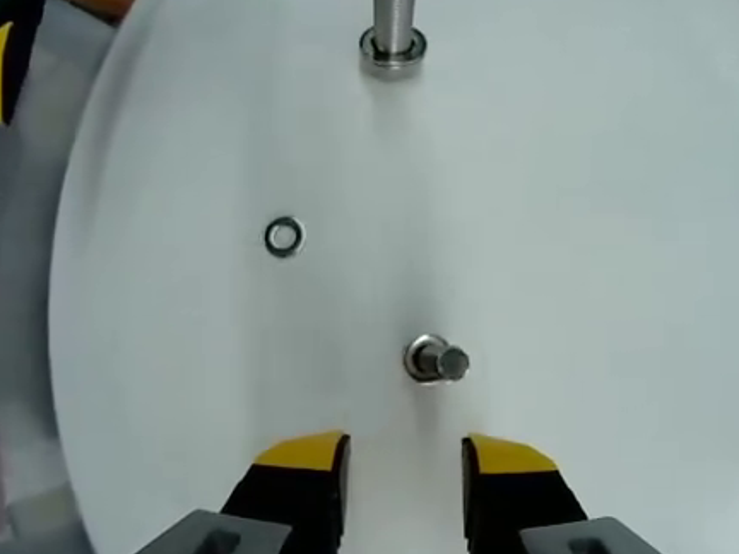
Q1. The point at <342, 94> is it farther from camera than the point at <527, 392>?
A: No
B: Yes
A1. B

Q2. If I'm looking through this camera, how far away is the point at <216, 387>?
A: 97 mm
B: 353 mm
C: 230 mm
D: 149 mm
A2. D

Q3. Let me know the depth of the point at <348, 141>.
A: 170 mm
B: 93 mm
C: 575 mm
D: 313 mm
A3. A

Q4. Of the point at <295, 53> and the point at <657, 229>, which lies nearer to the camera?
A: the point at <295, 53>
B: the point at <657, 229>
A4. B

Q5. the depth at the point at <165, 400>?
A: 149 mm
B: 88 mm
C: 250 mm
A5. A

Q6. If I drew a straight line from the point at <348, 141> to the point at <295, 53>, how long would it be?
A: 37 mm
B: 76 mm
A6. B

